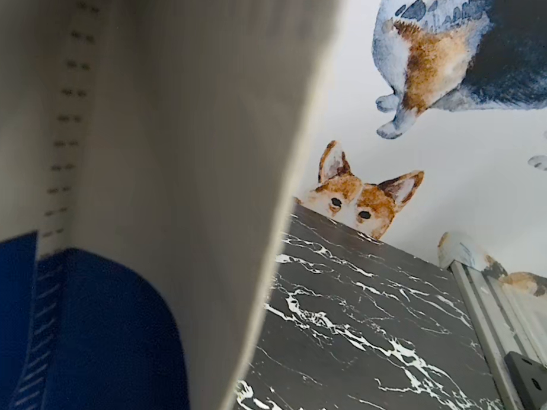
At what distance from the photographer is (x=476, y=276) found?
0.678 meters

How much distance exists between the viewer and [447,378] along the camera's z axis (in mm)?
426

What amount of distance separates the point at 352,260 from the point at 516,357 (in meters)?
0.194

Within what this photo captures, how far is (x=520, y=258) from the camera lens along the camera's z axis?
687 millimetres

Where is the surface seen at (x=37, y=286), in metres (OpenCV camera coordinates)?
(-0.056, 0.018, 0.083)

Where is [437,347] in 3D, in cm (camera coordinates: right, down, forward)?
(16.8, 14.5, 46.6)

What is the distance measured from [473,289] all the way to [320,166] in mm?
271

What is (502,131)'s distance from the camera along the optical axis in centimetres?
63.5

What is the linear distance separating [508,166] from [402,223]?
0.478ft

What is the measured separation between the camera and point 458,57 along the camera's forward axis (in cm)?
61.6

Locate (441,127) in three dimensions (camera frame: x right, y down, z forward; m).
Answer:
(0.223, -0.097, 0.645)

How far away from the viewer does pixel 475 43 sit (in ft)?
1.996

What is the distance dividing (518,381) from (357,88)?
0.397 metres

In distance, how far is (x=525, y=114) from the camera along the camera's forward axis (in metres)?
0.623

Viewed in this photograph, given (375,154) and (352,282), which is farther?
(375,154)

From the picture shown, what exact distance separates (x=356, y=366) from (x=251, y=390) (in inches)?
4.81

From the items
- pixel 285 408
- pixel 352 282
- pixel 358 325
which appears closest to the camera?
pixel 285 408

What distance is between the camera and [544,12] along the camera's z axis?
589mm

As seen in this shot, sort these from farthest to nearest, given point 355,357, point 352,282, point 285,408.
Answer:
1. point 352,282
2. point 355,357
3. point 285,408

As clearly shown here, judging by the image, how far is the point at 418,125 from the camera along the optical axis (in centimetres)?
64.9

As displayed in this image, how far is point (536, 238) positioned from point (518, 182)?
8.6 cm
